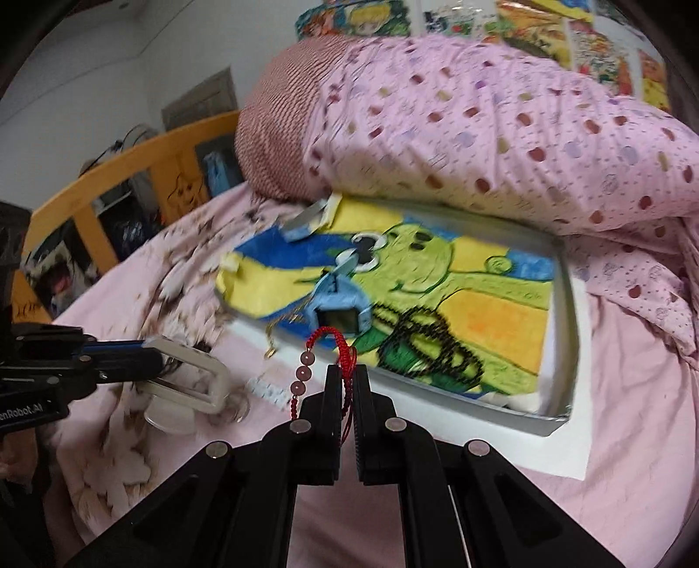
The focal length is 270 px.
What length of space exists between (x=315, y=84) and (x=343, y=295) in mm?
355

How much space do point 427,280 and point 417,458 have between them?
0.766 feet

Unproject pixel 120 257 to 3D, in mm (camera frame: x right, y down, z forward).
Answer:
(-1553, -331, 1360)

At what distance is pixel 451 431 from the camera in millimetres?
163

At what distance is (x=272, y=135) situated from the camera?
0.36 meters

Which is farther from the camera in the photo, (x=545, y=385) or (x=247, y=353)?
(x=247, y=353)

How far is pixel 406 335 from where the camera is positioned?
8.89 inches

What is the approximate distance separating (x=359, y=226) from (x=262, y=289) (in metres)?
0.16

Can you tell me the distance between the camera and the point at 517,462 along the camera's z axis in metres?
0.13

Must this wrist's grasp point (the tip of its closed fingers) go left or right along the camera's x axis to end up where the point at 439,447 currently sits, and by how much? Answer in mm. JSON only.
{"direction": "right", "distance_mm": 29}

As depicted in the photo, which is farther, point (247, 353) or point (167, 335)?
point (167, 335)

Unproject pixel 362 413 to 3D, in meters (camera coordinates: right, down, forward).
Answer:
(0.006, 0.037, 0.087)

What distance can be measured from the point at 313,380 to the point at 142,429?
0.17 meters

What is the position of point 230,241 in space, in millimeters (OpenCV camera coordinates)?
(-187, -102, 401)

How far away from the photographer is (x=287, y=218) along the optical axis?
0.44m

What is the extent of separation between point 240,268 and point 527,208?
1.067 ft

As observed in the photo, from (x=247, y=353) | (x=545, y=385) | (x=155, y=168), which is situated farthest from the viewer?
(x=155, y=168)

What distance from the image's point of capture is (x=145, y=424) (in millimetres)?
179

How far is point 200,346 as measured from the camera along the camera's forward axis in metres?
0.25

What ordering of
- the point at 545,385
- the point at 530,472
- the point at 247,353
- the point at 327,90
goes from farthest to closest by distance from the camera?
1. the point at 327,90
2. the point at 247,353
3. the point at 545,385
4. the point at 530,472

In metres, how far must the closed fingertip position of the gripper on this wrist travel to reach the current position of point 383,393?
0.08

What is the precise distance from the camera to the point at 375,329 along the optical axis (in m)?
0.24

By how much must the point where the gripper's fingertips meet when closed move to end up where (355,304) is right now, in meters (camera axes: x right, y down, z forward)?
(0.008, -0.037, 0.083)

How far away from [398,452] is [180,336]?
277 millimetres

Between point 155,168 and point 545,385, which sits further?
point 155,168

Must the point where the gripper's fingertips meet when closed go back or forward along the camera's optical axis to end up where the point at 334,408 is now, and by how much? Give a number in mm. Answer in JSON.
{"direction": "back", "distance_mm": 38}

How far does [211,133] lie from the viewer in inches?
18.06
